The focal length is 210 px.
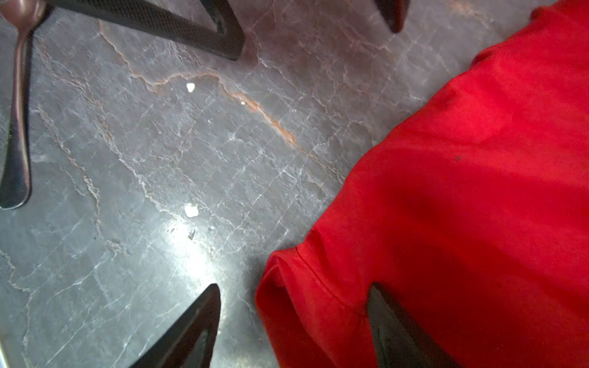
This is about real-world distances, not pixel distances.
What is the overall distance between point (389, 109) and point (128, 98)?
0.180 m

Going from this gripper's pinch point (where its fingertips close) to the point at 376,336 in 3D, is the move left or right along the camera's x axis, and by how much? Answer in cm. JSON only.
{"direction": "right", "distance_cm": 3.6}

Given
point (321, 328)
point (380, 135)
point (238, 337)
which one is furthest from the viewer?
point (380, 135)

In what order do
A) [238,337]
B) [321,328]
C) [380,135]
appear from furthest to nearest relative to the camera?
[380,135] > [238,337] > [321,328]

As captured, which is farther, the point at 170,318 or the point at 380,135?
the point at 380,135

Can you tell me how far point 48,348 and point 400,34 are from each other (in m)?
0.292

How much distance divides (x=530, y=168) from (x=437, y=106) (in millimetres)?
50

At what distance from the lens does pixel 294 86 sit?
146 mm

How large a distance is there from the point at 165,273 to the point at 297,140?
11.1cm

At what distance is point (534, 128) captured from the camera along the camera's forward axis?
105 mm

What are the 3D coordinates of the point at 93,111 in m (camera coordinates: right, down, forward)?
(-0.133, -0.043, 0.139)

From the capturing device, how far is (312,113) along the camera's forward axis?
0.143 m

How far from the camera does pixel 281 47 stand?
15.1 cm

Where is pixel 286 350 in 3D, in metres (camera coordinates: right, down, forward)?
(-0.002, 0.080, 0.103)

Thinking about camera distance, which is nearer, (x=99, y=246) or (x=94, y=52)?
(x=99, y=246)

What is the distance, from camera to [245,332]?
0.118m

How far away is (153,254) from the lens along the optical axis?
124mm

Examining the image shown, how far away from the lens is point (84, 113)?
0.138 metres

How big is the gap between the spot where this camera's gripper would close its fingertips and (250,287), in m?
0.037

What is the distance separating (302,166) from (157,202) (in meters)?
0.094

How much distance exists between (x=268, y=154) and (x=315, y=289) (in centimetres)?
8.0

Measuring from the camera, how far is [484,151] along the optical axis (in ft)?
0.338

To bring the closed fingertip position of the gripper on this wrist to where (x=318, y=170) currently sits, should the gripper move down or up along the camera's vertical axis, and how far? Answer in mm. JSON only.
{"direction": "up", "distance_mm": 56}

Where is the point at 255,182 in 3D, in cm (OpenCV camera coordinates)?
(-2.3, 0.2, 13.3)

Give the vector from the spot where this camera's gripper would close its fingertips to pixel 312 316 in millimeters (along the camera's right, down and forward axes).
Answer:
(11, 9, 1)

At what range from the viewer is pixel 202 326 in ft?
0.248

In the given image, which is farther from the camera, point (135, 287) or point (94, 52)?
point (94, 52)
